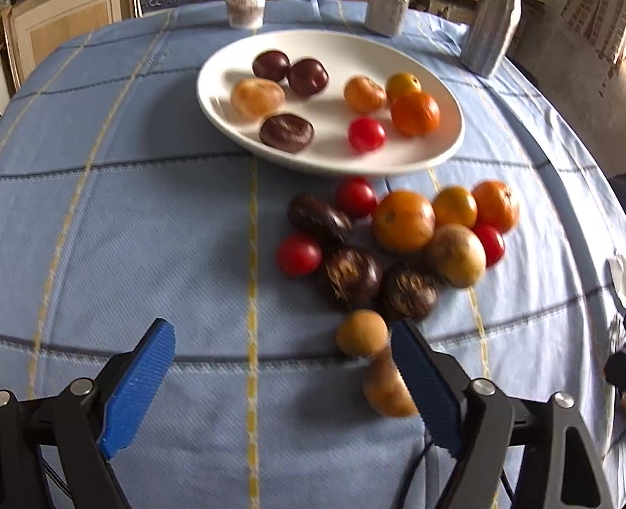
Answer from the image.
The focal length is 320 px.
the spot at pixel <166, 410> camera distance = 6 inches
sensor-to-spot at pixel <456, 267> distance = 7 inches
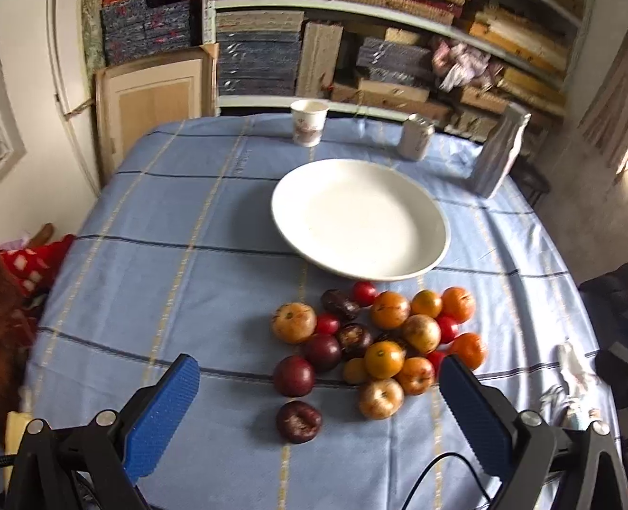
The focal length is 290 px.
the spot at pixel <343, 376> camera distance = 11 inches
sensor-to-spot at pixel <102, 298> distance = 12 inches
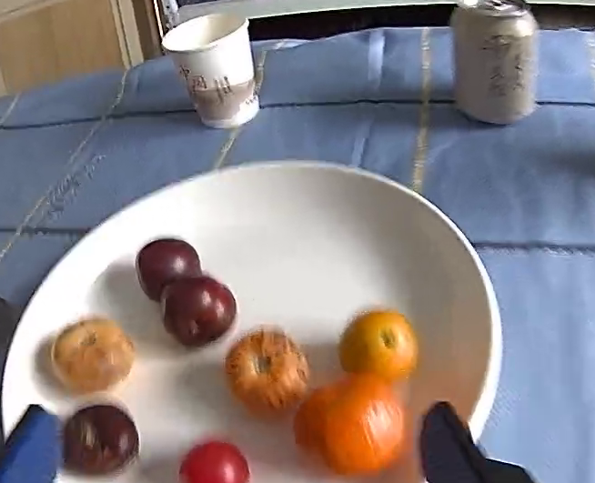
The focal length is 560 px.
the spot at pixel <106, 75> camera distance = 23 inches
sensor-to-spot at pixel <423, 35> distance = 20 inches
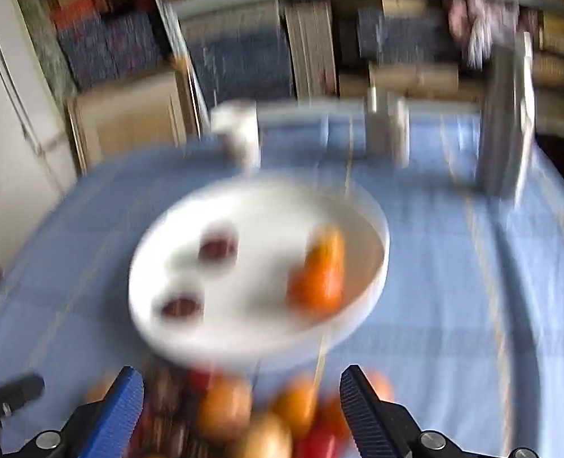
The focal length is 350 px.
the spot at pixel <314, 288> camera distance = 11 inches
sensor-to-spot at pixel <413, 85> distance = 46 inches
